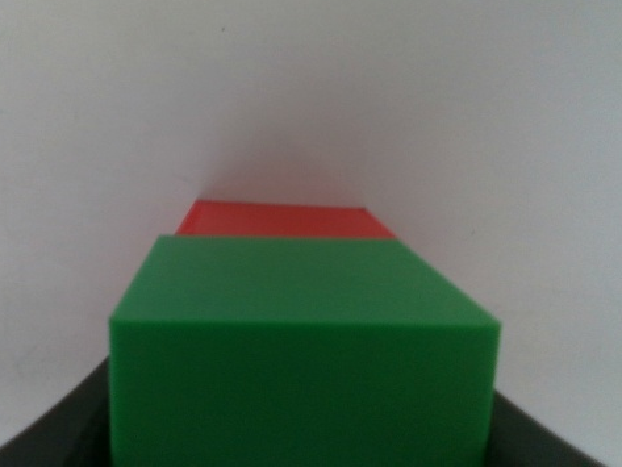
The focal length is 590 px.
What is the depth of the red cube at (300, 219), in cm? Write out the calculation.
Actual span ≈ 5.4 cm
Endpoints: (185, 217), (380, 221)
Apparent span = √((380 − 185)² + (221 − 217)²) = 195 px
Depth = focal length × actual span / apparent span = 590 × 5.4 / 195 = 16.3 cm
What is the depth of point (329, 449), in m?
0.080
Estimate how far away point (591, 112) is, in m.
0.164
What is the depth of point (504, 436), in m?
0.083
